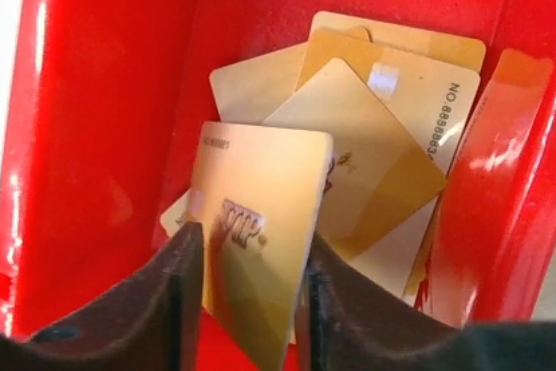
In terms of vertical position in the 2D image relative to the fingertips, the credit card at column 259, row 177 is further up.
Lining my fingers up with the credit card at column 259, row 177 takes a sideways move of 4 millimetres right.
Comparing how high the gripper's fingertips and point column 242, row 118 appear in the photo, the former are lower.
